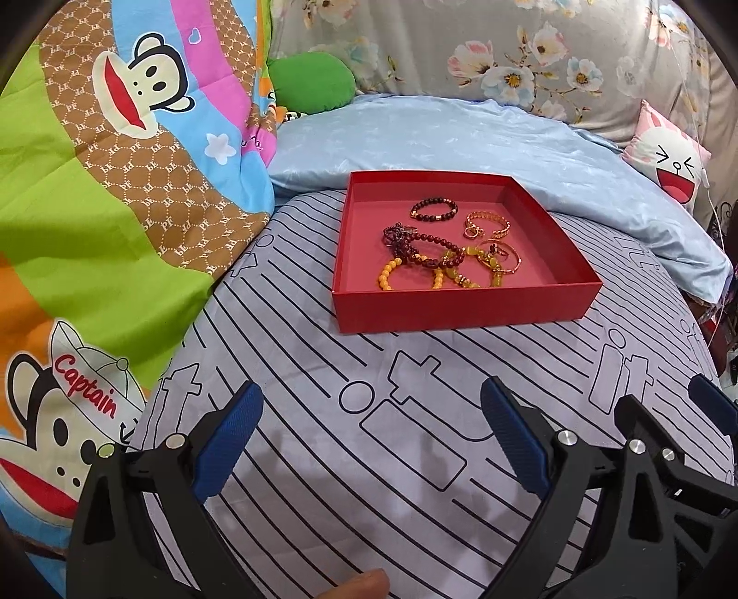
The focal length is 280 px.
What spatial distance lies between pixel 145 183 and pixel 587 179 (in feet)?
2.49

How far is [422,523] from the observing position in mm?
131

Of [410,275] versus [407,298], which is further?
[410,275]

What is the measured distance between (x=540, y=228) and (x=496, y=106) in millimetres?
866

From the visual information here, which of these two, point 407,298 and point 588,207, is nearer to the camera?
point 407,298

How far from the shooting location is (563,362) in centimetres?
19.8

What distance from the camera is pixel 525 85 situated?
2.422 feet

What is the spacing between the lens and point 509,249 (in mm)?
304

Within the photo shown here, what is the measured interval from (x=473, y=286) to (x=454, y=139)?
426mm

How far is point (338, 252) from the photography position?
23.4 centimetres

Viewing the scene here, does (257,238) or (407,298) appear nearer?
(407,298)

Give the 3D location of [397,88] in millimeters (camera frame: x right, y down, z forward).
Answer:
(111, -822, 877)

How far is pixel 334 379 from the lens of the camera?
0.21m

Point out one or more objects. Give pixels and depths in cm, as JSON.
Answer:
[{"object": "shallow red cardboard tray", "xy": [466, 310], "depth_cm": 21.2}]

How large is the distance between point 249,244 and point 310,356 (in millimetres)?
203

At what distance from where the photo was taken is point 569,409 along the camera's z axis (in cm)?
16.9

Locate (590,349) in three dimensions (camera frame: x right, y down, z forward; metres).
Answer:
(0.206, 0.047, 0.202)

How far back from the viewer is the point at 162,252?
0.849 ft
